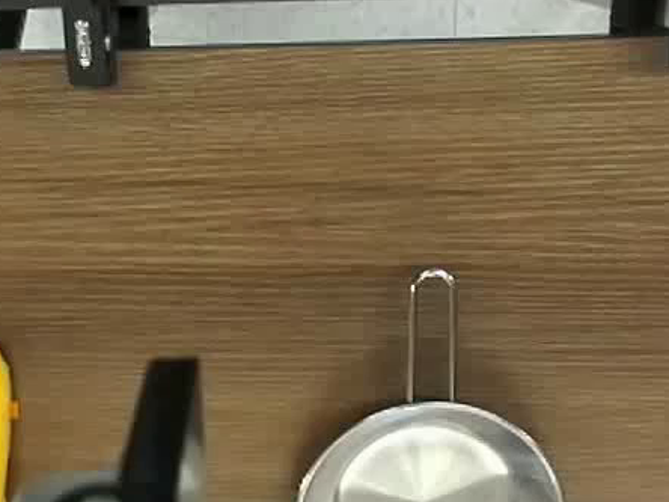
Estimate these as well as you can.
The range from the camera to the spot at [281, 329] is 55 centimeters.
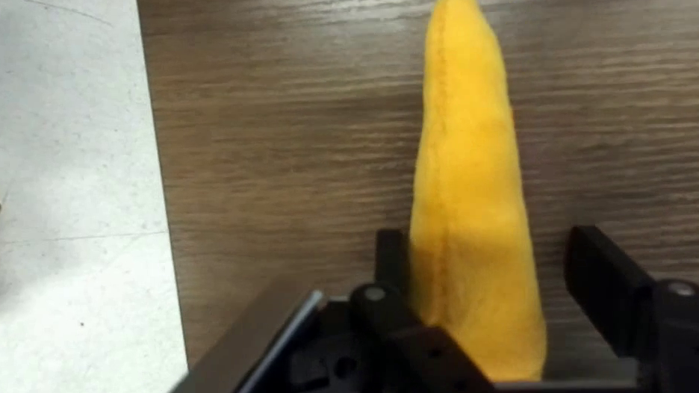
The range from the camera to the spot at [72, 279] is 103 centimeters.
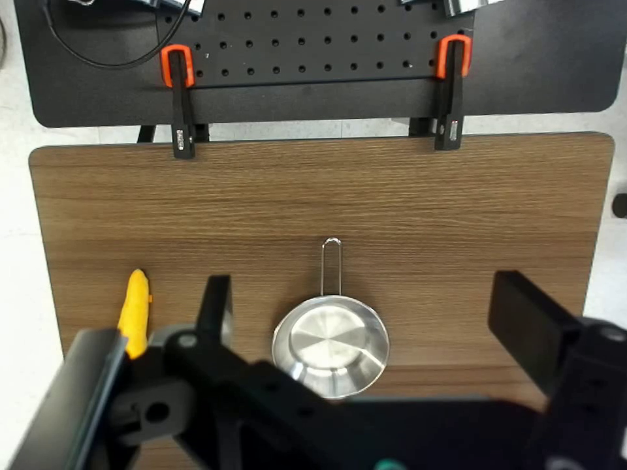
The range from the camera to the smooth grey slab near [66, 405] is 9 centimeters.
